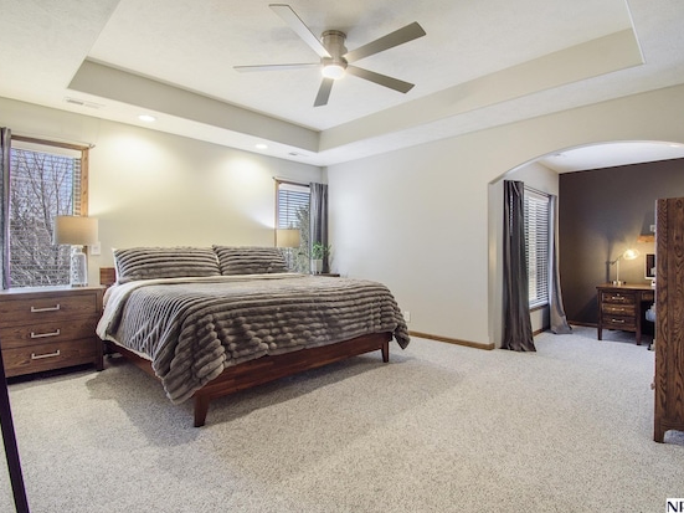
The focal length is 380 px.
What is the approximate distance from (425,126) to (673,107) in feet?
6.75

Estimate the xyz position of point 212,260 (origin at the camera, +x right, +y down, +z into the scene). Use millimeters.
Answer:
(-1371, 40, 4164)

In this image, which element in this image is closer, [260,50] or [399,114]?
[260,50]

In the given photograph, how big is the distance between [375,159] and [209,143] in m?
2.13

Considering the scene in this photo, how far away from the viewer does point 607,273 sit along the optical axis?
5.44 metres

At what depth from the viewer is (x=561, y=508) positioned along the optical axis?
156cm

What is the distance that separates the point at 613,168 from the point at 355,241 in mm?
3854

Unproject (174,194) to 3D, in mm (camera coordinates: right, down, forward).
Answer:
(-1889, -703, 4435)

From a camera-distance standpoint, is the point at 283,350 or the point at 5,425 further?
the point at 283,350

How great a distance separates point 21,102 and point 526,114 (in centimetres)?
464

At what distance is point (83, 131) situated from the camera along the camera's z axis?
3.85 m

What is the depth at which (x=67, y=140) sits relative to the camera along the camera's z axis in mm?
3733

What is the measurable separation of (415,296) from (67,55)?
3.96 m

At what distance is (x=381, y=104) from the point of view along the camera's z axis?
413 centimetres

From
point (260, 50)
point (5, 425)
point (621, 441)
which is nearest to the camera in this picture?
point (5, 425)

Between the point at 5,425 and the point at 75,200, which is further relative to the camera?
the point at 75,200

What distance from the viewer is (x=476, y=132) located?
13.6 feet

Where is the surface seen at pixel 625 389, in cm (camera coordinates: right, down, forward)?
(223, 105, 292)

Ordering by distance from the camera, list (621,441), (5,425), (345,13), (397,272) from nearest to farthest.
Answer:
(5,425), (621,441), (345,13), (397,272)

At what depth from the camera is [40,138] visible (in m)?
3.60

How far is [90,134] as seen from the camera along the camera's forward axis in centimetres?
388

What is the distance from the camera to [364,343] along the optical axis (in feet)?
11.3

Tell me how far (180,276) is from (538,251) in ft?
15.3
